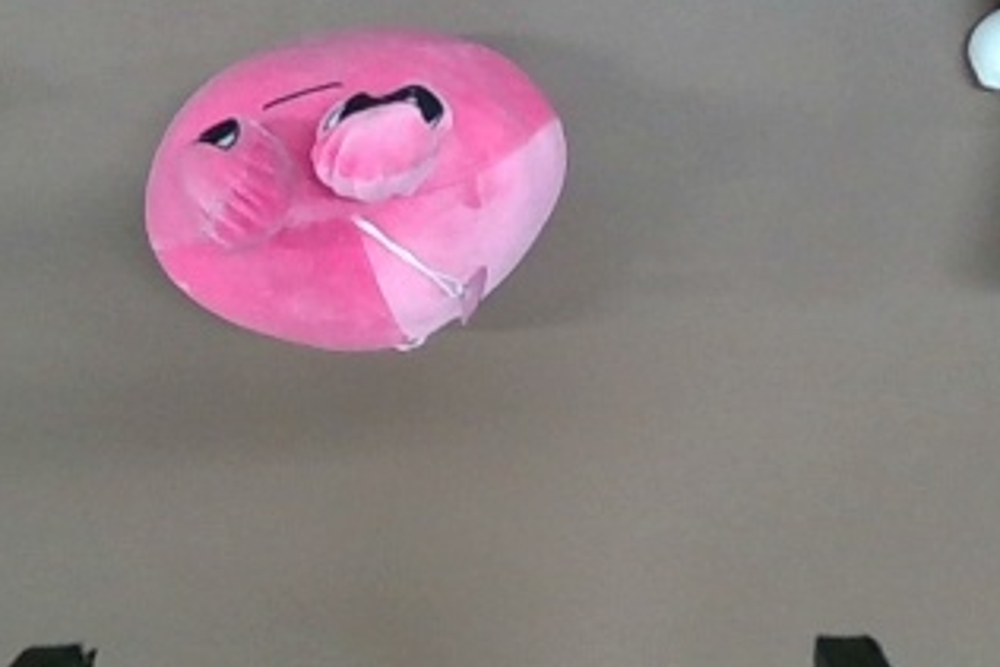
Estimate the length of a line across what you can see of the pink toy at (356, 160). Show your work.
Physical size ≈ 13.9 cm
Edges: (356, 33), (356, 349)
Apparent size = 349 − 33 = 316 px
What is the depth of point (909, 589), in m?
0.68
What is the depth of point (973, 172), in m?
0.63
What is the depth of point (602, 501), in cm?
67.1
